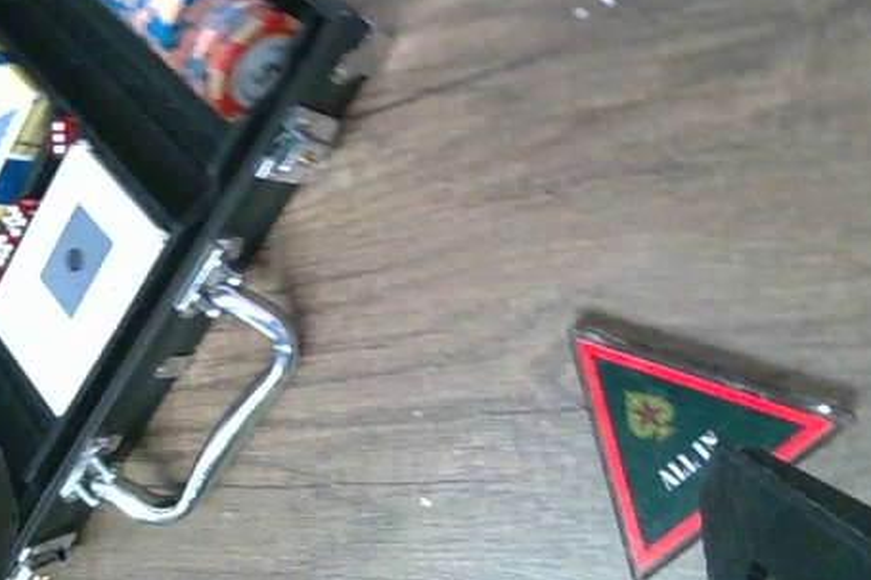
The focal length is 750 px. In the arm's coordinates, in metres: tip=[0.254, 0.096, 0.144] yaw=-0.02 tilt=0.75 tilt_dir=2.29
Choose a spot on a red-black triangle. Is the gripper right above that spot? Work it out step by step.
Red-black triangle: at (663, 412)
Spot straight below the gripper: (599, 387)
Offset right in the image: about 0.016 m
Offset up in the image: about -0.005 m
Image right, in the arm's axes = (cos(yaw), sin(yaw)) = (cos(-0.02), sin(-0.02)) = (1.000, -0.020)
Image up, in the arm's axes = (-sin(yaw), cos(yaw)) = (0.020, 1.000)
Move = offset right * image right + offset up * image up = 0.016 * (1.000, -0.020) + (-0.005) * (0.020, 1.000) = (0.016, -0.005) m
New position = tip + move = (0.254, 0.096) + (0.016, -0.005) = (0.270, 0.091) m
Distance to move = sqrt(0.016^2 + (-0.005)^2) = 0.017 m
Lined up (within 0.02 m)? 0.017 < 0.02, so yes
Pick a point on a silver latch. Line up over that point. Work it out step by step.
Silver latch: at (297, 156)
Spot straight below the gripper: (599, 387)
Offset right in the image: about -0.088 m
Offset up in the image: about 0.069 m
Image right, in the arm's axes = (cos(yaw), sin(yaw)) = (cos(-0.02), sin(-0.02)) = (1.000, -0.020)
Image up, in the arm's axes = (-sin(yaw), cos(yaw)) = (0.020, 1.000)
Move = offset right * image right + offset up * image up = -0.088 * (1.000, -0.020) + 0.069 * (0.020, 1.000) = (-0.087, 0.071) m
New position = tip + move = (0.254, 0.096) + (-0.087, 0.071) = (0.167, 0.167) m
Distance to move = sqrt((-0.087)^2 + 0.071^2) = 0.112 m
Lined up before moving (within 0.02 m)? 0.112 >= 0.02, so no
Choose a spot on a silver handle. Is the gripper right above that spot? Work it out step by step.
Silver handle: at (92, 481)
Spot straight below the gripper: (599, 387)
Offset right in the image: about -0.181 m
Offset up in the image: about -0.045 m
Image right, in the arm's axes = (cos(yaw), sin(yaw)) = (cos(-0.02), sin(-0.02)) = (1.000, -0.020)
Image up, in the arm's axes = (-sin(yaw), cos(yaw)) = (0.020, 1.000)
Move = offset right * image right + offset up * image up = -0.181 * (1.000, -0.020) + (-0.045) * (0.020, 1.000) = (-0.182, -0.041) m
New position = tip + move = (0.254, 0.096) + (-0.182, -0.041) = (0.072, 0.055) m
Distance to move = sqrt((-0.182)^2 + (-0.041)^2) = 0.187 m
Lined up (within 0.02 m)? 0.187 >= 0.02, so no
